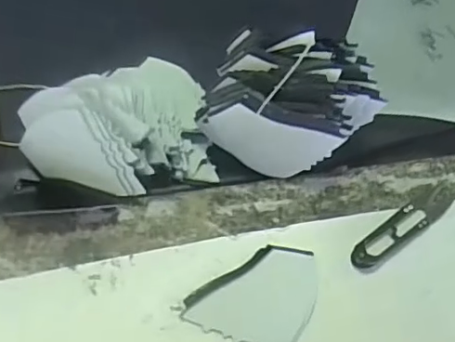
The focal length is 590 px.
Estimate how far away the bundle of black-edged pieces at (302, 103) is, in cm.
45.2
